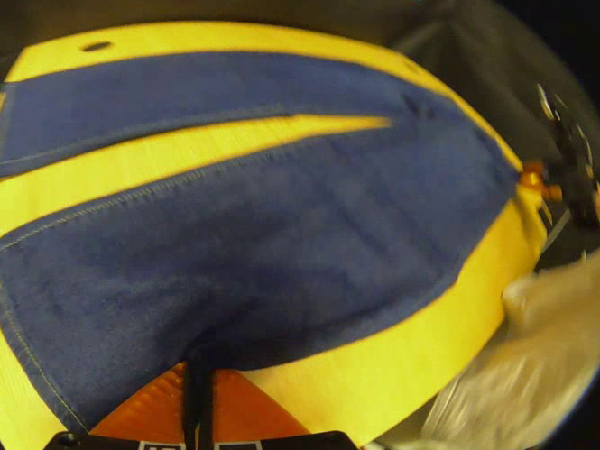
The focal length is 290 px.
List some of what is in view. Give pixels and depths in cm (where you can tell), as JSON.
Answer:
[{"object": "cuffs", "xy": [3, 281]}, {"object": "jeans", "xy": [237, 254], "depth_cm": 19.0}, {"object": "yellow wooden table", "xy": [400, 371], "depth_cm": 19.4}]

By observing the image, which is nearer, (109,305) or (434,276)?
(109,305)

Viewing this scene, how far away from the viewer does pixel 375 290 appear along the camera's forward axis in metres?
0.215

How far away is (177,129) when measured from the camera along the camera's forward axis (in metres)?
0.228

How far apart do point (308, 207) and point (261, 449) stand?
0.628ft

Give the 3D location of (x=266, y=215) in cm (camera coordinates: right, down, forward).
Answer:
(-2.4, -0.8, 21.2)

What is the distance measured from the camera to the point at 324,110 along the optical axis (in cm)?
31.5

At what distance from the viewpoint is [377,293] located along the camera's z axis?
21.5 cm

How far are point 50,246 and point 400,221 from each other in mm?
290

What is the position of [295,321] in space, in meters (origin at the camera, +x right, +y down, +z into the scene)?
(0.000, 0.071, 0.181)

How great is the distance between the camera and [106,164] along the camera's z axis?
187mm

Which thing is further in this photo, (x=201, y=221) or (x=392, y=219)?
(x=392, y=219)

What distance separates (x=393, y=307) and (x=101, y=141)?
284 mm

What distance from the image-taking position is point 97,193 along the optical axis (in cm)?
17.2

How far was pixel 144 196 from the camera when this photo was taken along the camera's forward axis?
0.585 ft

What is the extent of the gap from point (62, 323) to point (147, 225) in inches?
3.67

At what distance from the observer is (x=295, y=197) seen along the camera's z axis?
0.231 meters

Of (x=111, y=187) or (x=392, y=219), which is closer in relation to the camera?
(x=111, y=187)
